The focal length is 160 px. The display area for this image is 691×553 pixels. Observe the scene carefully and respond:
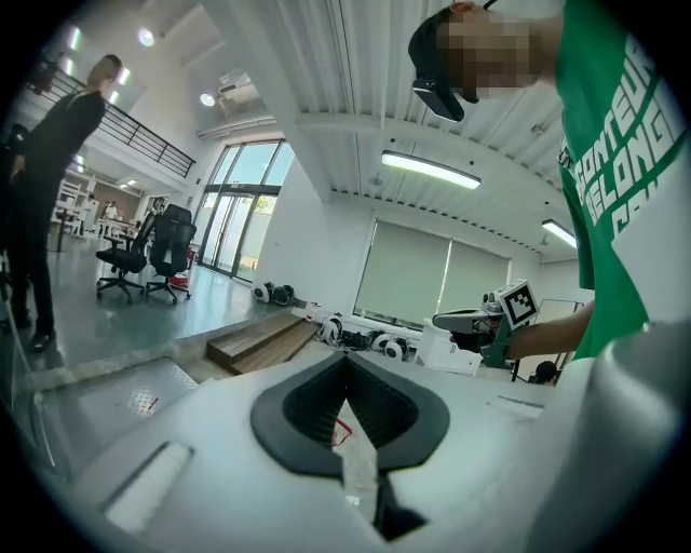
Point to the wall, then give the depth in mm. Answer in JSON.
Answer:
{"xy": [337, 277], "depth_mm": 3266}

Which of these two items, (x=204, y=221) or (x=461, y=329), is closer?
(x=461, y=329)

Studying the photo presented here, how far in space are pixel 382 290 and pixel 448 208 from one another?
2.051 metres

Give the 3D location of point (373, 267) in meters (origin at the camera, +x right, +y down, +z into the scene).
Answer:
(0.584, -0.096, 3.311)

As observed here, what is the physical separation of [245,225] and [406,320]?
4635mm

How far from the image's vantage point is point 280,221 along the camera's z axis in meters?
3.483

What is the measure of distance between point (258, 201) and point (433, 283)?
4.799 meters

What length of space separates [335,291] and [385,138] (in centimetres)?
266.7

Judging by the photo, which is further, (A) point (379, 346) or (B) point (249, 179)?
(B) point (249, 179)

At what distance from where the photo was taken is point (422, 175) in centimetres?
201.8

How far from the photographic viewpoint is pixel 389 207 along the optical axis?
3152 millimetres

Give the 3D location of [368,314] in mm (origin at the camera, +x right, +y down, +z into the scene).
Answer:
(501, 893, 3299)

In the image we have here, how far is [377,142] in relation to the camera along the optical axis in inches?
65.75

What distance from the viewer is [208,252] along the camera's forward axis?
13.239 ft

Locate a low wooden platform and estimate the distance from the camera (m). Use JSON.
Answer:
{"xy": [259, 339], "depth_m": 1.670}

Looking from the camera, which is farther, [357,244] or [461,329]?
[357,244]

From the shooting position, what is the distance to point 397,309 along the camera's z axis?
127.34 inches

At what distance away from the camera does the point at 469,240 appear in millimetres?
2976

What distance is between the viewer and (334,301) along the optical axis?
3.243 meters
